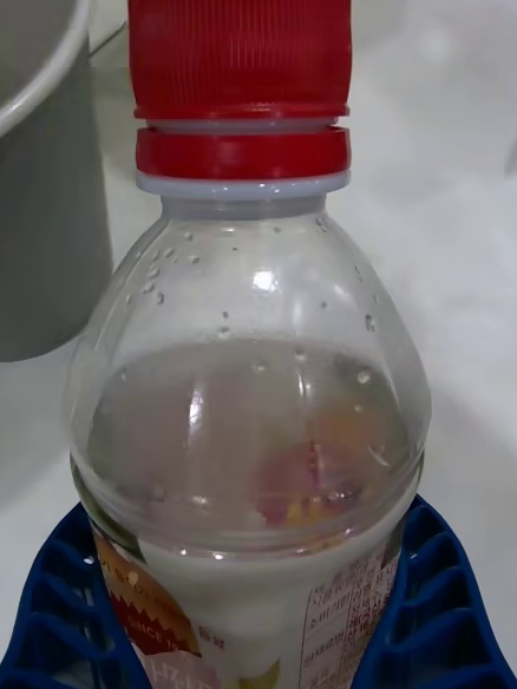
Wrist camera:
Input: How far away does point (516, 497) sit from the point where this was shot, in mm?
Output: 370
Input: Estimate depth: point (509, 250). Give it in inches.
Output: 17.5
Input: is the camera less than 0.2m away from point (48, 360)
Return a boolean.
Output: False
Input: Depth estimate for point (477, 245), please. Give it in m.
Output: 0.440
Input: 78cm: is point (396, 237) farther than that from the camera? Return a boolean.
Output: False
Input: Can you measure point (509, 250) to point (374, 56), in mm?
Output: 258
